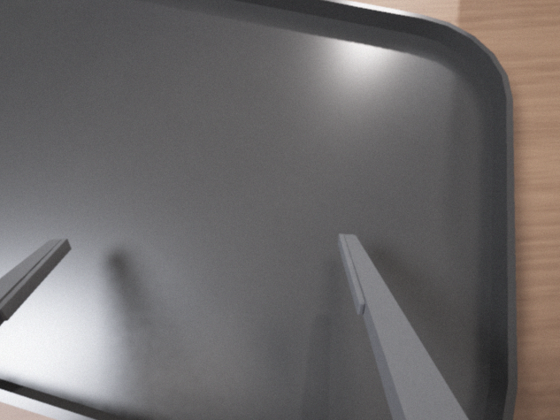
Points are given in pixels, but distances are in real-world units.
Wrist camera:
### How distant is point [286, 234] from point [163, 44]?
Approximately 11.5 cm

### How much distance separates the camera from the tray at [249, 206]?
Approximately 12.7 cm

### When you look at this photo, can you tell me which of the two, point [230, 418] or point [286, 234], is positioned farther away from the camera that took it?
Point [286, 234]

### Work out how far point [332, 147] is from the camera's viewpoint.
Approximately 13.8 cm

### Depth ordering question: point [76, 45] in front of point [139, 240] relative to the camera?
No

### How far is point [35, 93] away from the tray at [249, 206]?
Approximately 11.3 cm

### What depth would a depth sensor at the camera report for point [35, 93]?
Approximately 14.8 cm

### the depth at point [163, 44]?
Approximately 16.0 cm

